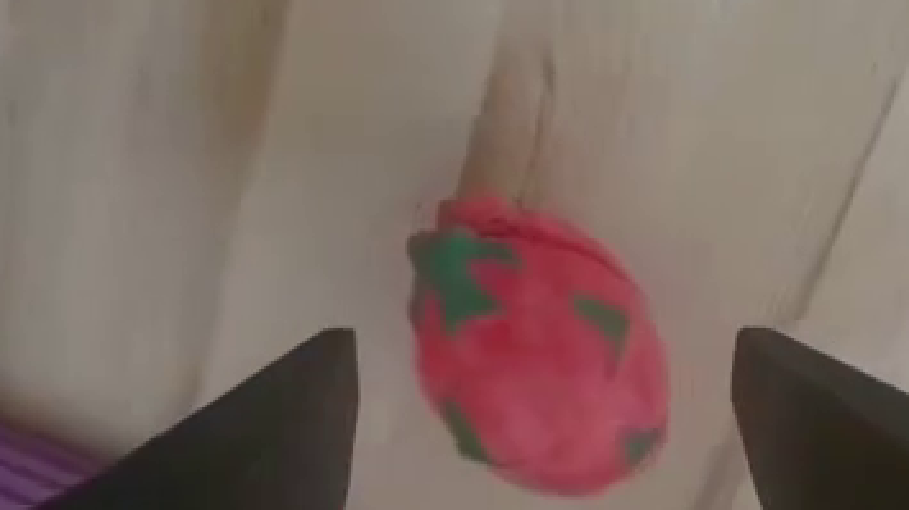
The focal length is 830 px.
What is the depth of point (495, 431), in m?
0.15
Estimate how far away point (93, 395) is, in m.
0.18
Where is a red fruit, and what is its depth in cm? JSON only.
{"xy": [541, 347], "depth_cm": 14.9}
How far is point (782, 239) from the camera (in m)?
0.20
